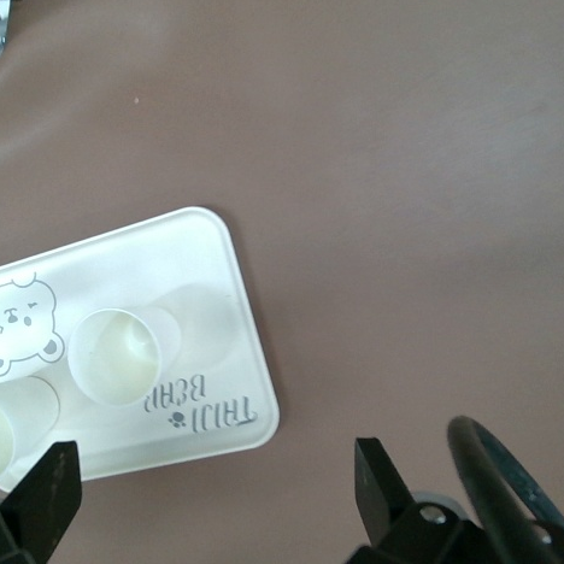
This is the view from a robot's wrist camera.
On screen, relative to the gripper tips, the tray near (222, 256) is higher.
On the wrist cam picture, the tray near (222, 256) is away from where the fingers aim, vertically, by 4.9 cm up.
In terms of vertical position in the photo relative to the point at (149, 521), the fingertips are further up.
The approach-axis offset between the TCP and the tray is 25.3 cm.
